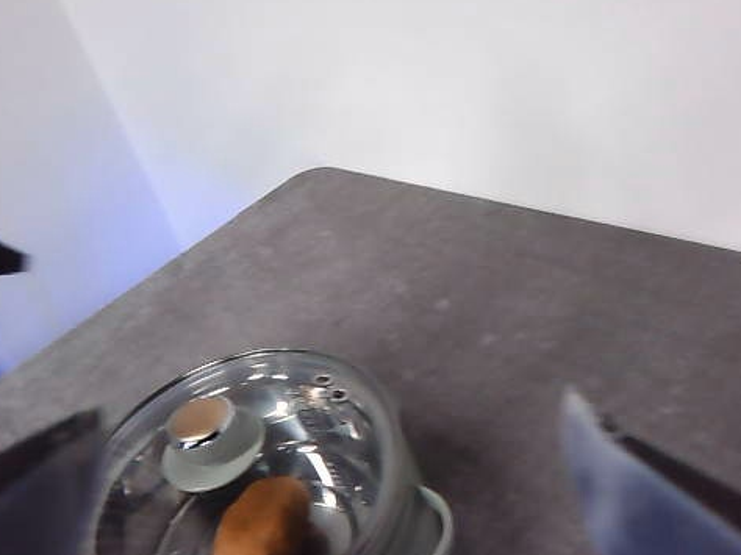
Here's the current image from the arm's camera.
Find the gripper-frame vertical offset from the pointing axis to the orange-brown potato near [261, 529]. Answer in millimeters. down by 252 mm
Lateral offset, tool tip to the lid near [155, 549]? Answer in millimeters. left by 136 mm
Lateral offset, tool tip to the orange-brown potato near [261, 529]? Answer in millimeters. left by 51 mm
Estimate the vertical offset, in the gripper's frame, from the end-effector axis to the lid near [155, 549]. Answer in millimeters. down by 299 mm
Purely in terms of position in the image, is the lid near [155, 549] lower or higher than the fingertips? lower
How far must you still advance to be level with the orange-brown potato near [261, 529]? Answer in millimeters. around 270 mm
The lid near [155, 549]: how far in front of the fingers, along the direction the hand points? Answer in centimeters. around 30.5 cm
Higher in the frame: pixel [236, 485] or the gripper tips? the gripper tips
